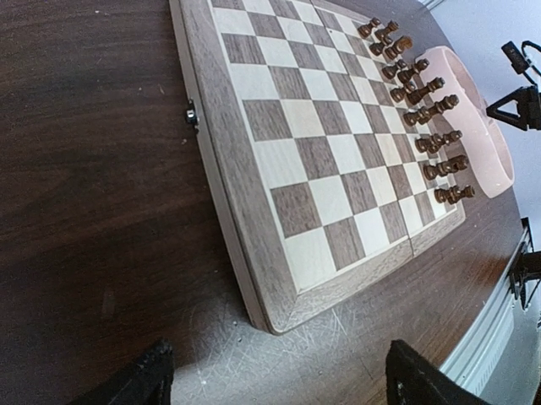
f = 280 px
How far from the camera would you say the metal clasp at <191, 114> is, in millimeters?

172mm

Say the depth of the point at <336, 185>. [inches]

7.7in

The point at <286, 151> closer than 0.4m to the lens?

yes

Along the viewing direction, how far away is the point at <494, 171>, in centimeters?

39.2cm

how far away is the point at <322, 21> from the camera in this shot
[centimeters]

24.4cm

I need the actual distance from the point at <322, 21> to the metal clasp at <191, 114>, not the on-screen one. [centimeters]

18.0cm

